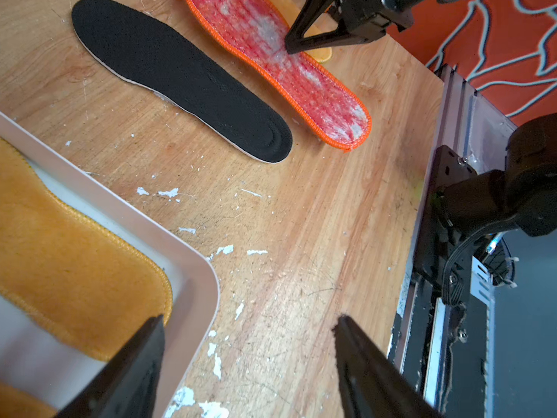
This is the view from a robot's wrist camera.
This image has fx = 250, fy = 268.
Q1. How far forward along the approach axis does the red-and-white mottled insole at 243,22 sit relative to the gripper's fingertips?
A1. Approx. 28 cm.

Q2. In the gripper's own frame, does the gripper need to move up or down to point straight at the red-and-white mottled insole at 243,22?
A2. It's up.

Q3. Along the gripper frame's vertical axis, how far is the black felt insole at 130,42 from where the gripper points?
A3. It's 9 cm up.

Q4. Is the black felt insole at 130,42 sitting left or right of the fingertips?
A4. I'm going with left.

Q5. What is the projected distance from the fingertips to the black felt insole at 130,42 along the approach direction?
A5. 21 cm more.

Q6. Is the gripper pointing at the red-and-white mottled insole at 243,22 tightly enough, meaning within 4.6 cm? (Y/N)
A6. N

